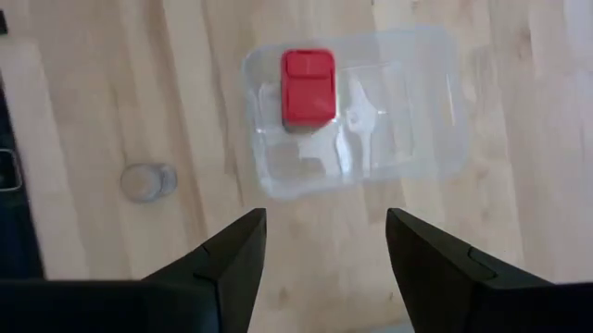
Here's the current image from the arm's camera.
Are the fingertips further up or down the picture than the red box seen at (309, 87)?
down
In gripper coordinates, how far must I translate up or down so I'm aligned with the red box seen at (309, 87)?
1.1 in up
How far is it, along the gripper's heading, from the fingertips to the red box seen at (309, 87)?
6.8 in
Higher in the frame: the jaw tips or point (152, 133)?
point (152, 133)
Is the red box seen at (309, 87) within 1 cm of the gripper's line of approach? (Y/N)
N
